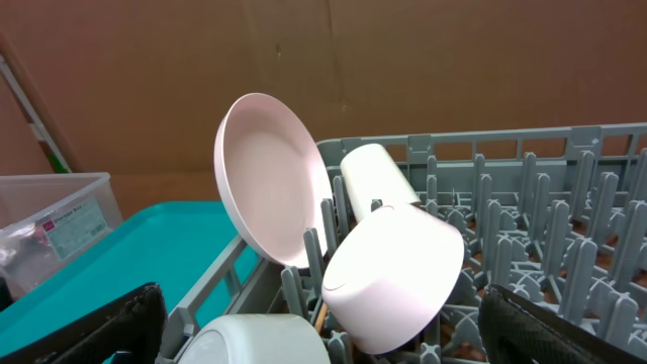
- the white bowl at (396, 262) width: 4 inches
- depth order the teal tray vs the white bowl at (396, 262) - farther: the teal tray
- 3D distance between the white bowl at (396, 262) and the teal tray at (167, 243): 16 inches
